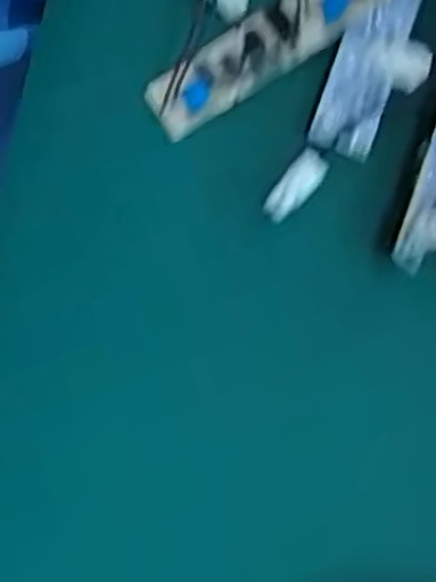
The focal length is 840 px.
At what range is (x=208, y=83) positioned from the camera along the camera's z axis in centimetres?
33.4

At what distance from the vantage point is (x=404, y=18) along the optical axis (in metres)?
0.34

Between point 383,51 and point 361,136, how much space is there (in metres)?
0.04

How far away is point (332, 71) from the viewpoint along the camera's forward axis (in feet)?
1.09

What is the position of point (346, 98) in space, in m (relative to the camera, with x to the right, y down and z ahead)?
(0.051, -0.077, 0.334)

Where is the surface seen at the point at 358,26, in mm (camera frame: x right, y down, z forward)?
(57, -107, 335)

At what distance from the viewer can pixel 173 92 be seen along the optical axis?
0.33m

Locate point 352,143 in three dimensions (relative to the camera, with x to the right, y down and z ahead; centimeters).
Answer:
(5.3, -5.9, 33.7)

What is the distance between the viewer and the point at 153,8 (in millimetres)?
390

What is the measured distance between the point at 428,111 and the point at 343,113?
0.03 m

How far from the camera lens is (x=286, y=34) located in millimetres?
330

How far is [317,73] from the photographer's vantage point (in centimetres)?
34.1

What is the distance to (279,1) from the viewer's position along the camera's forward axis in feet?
1.09

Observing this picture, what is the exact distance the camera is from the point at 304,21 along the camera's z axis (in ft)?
1.08
